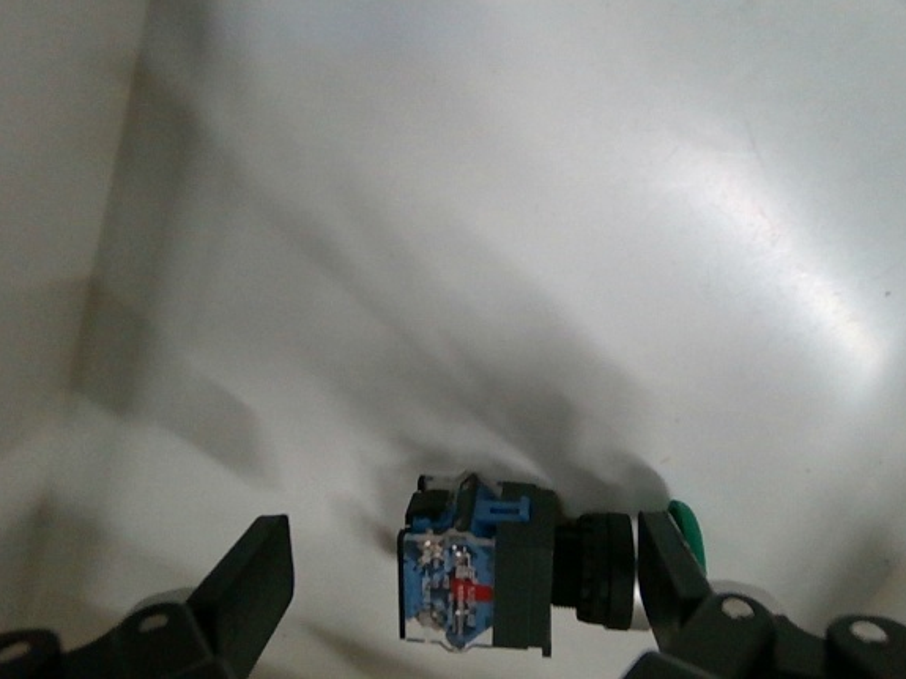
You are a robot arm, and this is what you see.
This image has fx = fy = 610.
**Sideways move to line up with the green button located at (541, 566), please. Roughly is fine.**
2 centimetres to the right

